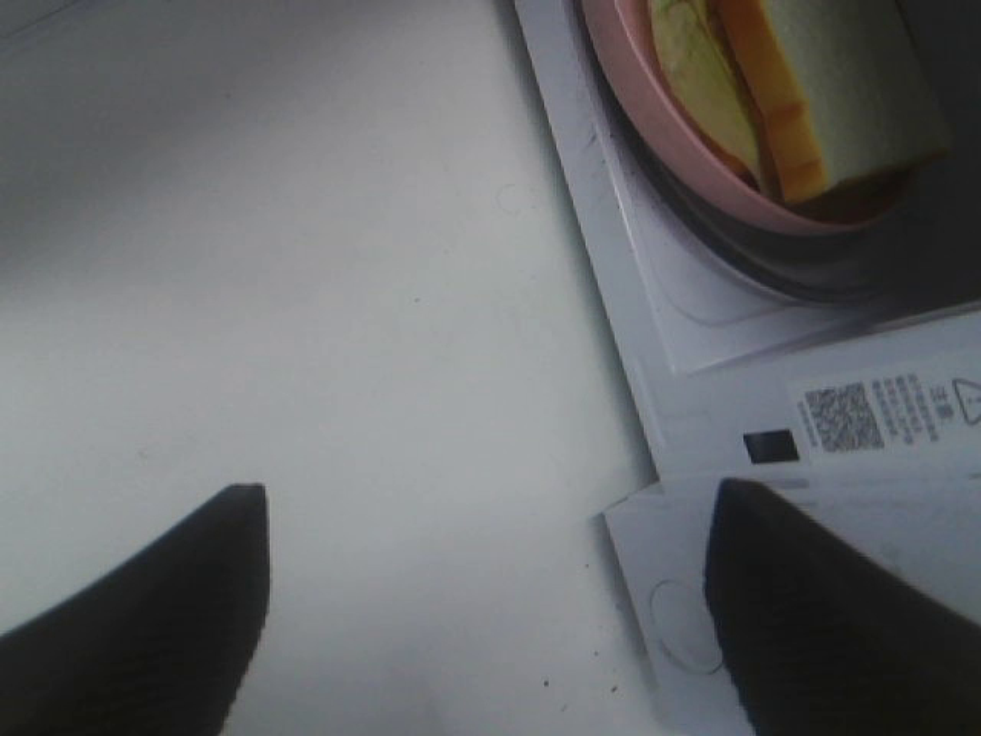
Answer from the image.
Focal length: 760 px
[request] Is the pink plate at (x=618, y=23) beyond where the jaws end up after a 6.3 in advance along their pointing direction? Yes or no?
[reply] yes
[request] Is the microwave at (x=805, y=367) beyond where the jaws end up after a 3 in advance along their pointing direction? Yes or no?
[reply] yes
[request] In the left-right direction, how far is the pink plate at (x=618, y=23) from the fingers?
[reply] About 2.1 in to the right, I think.
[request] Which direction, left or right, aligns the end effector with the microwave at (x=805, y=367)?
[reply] Looks like right.
